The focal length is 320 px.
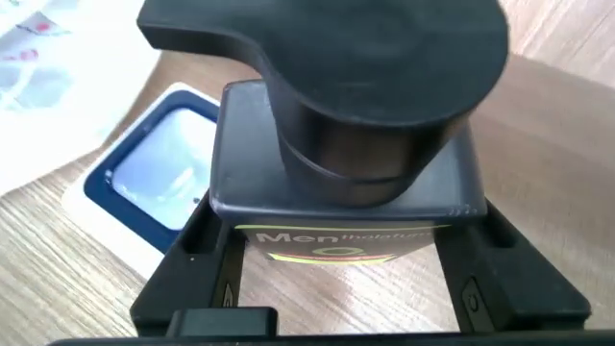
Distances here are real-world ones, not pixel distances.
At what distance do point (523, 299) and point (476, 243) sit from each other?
0.017 meters

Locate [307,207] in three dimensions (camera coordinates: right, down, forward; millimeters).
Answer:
(0, 8, 74)

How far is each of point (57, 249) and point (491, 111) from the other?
359mm

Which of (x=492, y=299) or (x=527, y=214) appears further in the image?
(x=527, y=214)

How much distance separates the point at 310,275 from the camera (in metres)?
0.211

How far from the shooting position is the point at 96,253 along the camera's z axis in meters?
0.206

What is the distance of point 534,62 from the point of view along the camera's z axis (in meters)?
0.314

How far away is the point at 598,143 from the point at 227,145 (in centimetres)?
33.7

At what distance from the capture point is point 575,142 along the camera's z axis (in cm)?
27.1

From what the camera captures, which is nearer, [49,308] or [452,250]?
[452,250]

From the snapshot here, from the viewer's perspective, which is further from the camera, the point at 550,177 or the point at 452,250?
the point at 550,177

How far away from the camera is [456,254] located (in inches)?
3.55

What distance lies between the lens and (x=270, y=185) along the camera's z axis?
0.247ft

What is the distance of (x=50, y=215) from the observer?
216 millimetres

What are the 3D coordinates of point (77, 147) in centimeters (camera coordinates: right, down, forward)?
(-18.0, -1.9, 24.6)

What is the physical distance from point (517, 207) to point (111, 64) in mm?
351

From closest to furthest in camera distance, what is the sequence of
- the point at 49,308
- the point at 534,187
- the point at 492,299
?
the point at 492,299
the point at 49,308
the point at 534,187

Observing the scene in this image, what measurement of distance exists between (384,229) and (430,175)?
0.061 ft

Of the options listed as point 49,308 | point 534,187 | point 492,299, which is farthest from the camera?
point 534,187

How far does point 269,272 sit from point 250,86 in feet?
0.513

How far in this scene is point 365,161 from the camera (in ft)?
0.167

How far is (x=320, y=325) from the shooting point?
19.6 centimetres

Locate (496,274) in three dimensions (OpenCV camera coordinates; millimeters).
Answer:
(45, 24, 73)
